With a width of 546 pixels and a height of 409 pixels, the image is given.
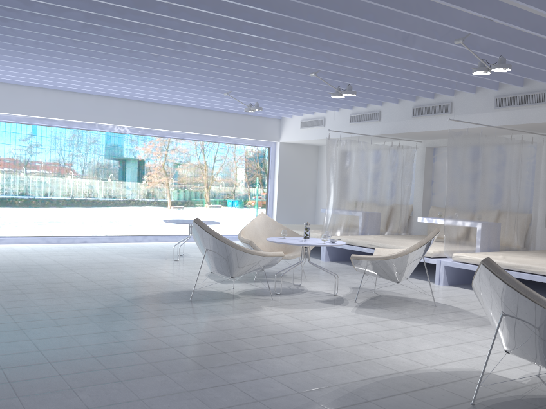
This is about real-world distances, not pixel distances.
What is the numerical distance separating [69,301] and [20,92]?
5.08 meters

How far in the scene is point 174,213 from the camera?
1218 centimetres

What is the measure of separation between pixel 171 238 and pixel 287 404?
787 centimetres

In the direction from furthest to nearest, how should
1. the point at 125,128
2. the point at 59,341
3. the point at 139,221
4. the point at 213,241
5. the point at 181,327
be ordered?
the point at 139,221, the point at 125,128, the point at 213,241, the point at 181,327, the point at 59,341

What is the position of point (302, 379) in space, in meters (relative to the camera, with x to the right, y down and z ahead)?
(0.17, 0.98, 3.15)

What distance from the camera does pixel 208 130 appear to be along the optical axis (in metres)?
10.6

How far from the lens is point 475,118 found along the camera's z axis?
7627 mm

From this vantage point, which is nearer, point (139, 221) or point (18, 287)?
point (18, 287)

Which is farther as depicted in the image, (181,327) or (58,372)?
(181,327)

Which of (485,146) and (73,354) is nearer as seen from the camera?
(73,354)

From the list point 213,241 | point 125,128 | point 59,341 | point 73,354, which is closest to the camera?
point 73,354

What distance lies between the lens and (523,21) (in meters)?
4.66

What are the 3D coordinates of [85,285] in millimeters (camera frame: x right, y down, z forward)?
(-1863, 812, 5687)

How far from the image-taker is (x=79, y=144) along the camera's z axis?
11.0 m

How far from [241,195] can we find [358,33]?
826 cm

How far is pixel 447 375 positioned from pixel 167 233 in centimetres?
936

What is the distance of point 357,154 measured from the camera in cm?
892

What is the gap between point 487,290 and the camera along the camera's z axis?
2.95 meters

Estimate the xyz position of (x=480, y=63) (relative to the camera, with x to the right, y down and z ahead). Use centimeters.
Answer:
(195, -132, 539)

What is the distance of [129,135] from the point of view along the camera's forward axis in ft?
37.9

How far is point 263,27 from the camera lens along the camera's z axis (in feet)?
17.5

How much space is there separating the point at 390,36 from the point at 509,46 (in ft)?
4.44

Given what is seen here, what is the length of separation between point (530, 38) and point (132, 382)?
4.62m
